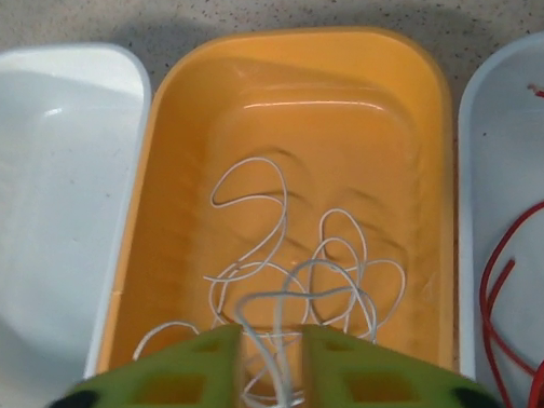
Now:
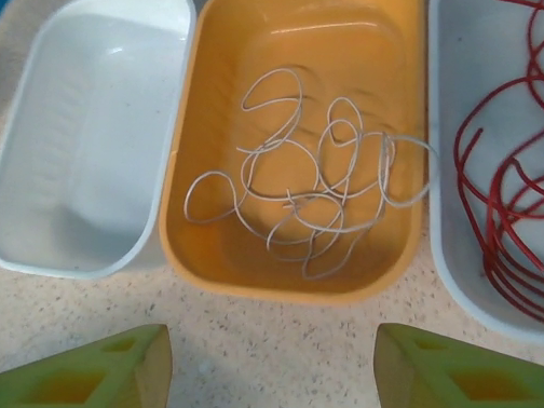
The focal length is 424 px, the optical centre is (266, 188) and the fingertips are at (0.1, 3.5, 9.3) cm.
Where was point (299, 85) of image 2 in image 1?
[283, 184]
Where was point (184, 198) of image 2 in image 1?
[130, 360]
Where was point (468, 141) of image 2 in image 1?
[497, 276]
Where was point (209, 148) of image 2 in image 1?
[169, 263]
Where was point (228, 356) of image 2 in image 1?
out of view
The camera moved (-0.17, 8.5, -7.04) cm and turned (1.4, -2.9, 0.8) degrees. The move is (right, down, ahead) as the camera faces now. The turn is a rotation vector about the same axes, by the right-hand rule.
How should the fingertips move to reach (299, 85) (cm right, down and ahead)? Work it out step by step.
Match in image 1: (283, 184)
Lens distortion: small
Corrected for the turn = (283, 184) rotated by (-1.4, 2.9, -0.8) degrees = (305, 194)
Parallax in y = 194 - 85 = 109 px
Pixels from centre = 194 - 188 = 6 px
Depth = (focal length * move down - pixels from centre * move ahead) / parallax = (424 * 8.5 - 6 * (-7.04)) / 109 = (3604 - (-42.24)) / 109 = 3646.24 / 109 = 33.5 cm
Right of the camera = (x - centre x) * depth / focal length = (299 - 266) * 33.5 / 424 = 2.6 cm
Down from the camera = (y - centre y) * depth / focal length = (85 - 188) * 33.5 / 424 = -8.1 cm
From the fingertips = (right, down, depth) - fingertips = (2.6, -8.1, 33.5) - (0.1, 3.5, 9.3) = (2.5, -11.6, 24.2) cm
If I closed now, would that point be between the fingertips? no
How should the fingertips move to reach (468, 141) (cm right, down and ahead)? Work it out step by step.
Match in image 1: (497, 276)
Lens distortion: small
Corrected for the turn = (497, 276) rotated by (-1.4, 2.9, -0.8) degrees = (528, 286)
Parallax in y = 286 - 141 = 145 px
Pixels from centre = 286 - 188 = 98 px
Depth = (focal length * move down - pixels from centre * move ahead) / parallax = (424 * 8.5 - 98 * (-7.04)) / 145 = (3604 - (-689.92)) / 145 = 4293.92 / 145 = 29.6 cm
Right of the camera ≈ 14.3 cm
Down from the camera ≈ -3.3 cm
From the fingertips = (right, down, depth) - fingertips = (14.3, -3.3, 29.6) - (0.1, 3.5, 9.3) = (14.2, -6.8, 20.3) cm
If I closed now, would that point be between the fingertips? no
